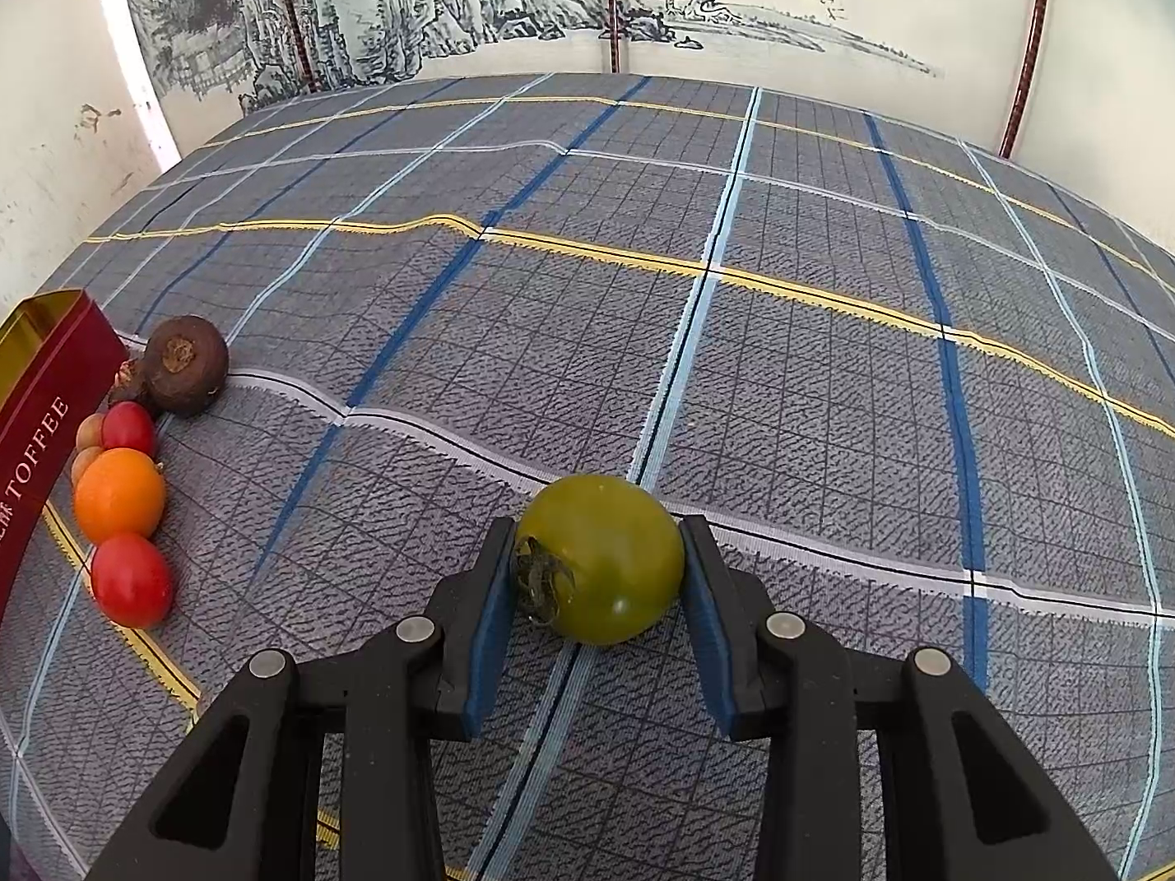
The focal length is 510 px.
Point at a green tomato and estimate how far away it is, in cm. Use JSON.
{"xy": [599, 558], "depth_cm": 9.5}
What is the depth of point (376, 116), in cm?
39.0
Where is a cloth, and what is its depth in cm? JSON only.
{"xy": [807, 372], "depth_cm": 16.3}
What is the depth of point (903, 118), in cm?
43.3
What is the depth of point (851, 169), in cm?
27.4
